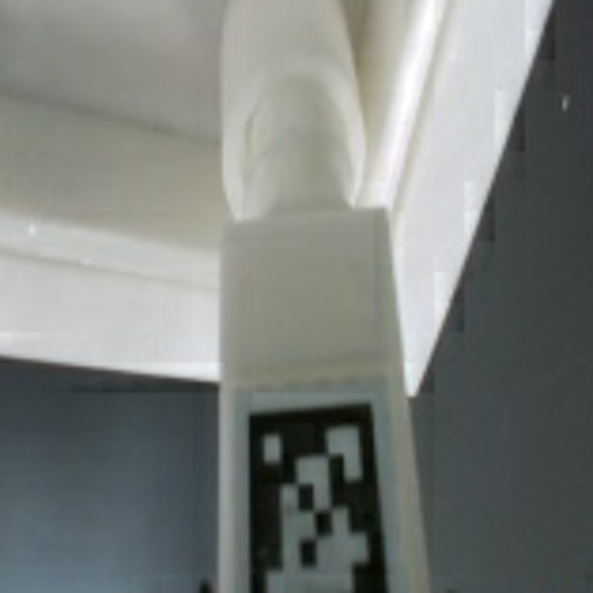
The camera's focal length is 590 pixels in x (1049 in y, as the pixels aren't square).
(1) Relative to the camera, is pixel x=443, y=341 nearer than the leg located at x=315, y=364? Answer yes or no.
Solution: no
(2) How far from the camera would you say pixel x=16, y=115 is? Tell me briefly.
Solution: 15.1cm or so.
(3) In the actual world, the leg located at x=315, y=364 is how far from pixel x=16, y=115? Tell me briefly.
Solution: That's roughly 10.6cm.
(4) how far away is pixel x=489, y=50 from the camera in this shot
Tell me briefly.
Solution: Roughly 12.7cm.
